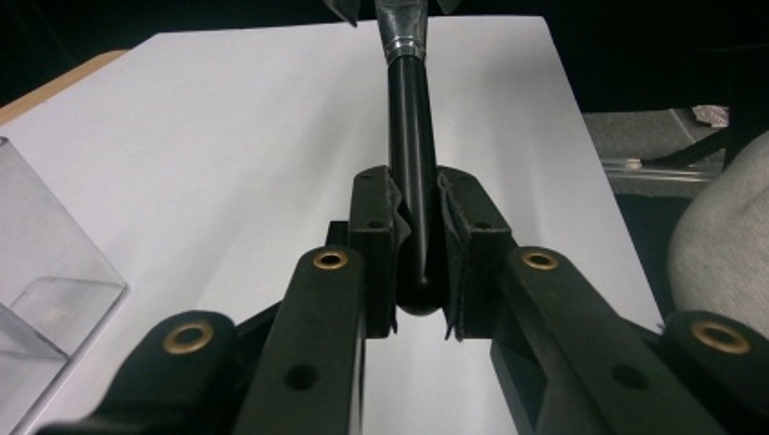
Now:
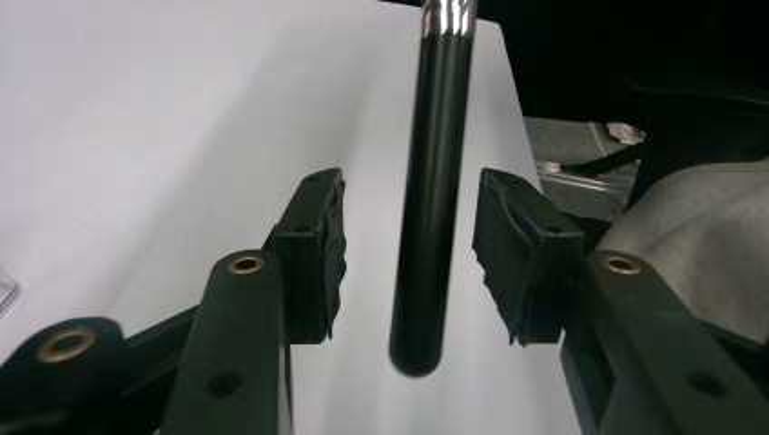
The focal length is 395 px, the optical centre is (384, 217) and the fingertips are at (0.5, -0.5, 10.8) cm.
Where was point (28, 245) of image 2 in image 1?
[134, 254]
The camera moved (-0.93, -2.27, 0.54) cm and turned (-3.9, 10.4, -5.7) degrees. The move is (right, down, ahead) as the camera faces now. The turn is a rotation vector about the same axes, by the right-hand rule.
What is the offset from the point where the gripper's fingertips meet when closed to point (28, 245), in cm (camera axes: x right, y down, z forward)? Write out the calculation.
Match in image 1: (134, 254)
Lens distortion: small
With the camera's turn undone = (134, 254) rotated by (3.9, -10.4, 5.7) degrees = (18, 198)
Disparity in y = 198 − 245 = -47 px
Pixels from centre = 198 − 217 = -19 px
Depth = (focal length × move down − pixels from centre × move ahead) / disparity = (395 × (-2.27) − (-19) × 0.54) / (-47) = (-896.65 − (-10.26)) / (-47) = -886.39 / (-47) = 18.9 cm
Right of the camera ≈ -17.3 cm
Down from the camera ≈ 1.3 cm
Offset = (right, down, depth) − fingertips = (-17.3, 1.3, 18.9) − (0.5, -0.5, 10.8) = (-17.8, 1.8, 8.1) cm
Between the fingers? no
